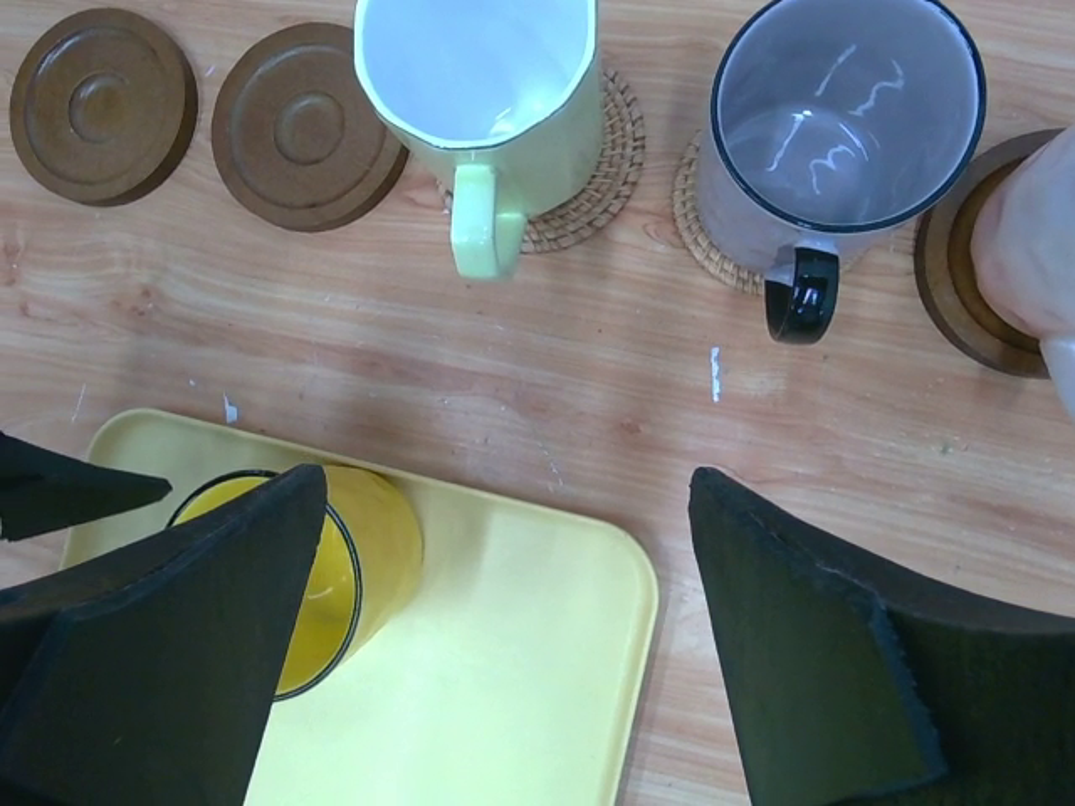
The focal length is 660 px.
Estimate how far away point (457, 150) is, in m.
0.21
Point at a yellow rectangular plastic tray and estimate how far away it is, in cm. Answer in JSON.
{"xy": [494, 696], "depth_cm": 31.7}
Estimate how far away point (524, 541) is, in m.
0.32
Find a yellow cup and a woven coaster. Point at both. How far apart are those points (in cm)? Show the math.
Yellow cup: pixel (367, 563), depth ≈ 25.3 cm
Woven coaster: pixel (561, 227), depth ≈ 32.2 cm
Offset across the image ≈ 16.8 cm
Depth offset = 32.2 - 25.3 = 6.9 cm
Total distance = √(offset across the image² + depth offset²) = √(16.8² + 6.9²) = 18.2 cm
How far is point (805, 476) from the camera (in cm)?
30.3
